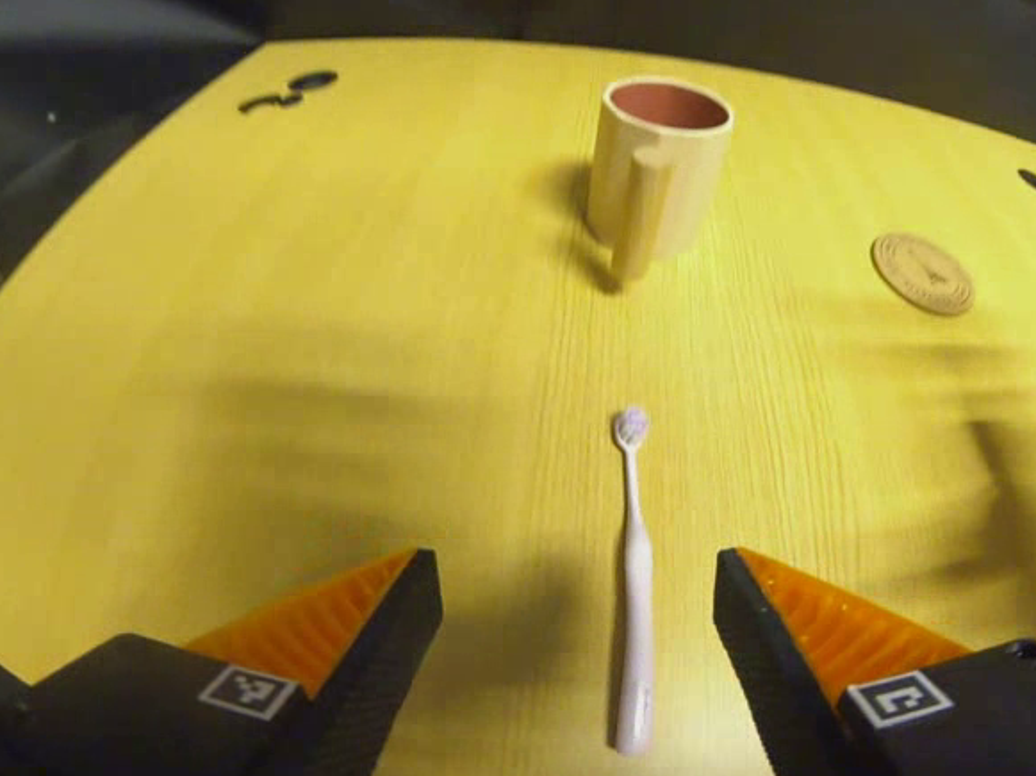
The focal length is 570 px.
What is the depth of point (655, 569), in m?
0.22
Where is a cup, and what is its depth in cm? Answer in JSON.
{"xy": [639, 213], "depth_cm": 28.8}
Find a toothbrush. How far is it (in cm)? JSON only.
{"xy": [632, 721], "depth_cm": 16.1}
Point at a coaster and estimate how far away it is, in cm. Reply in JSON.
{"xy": [924, 275], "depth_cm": 37.7}
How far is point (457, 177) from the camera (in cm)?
40.2
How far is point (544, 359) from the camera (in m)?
0.29
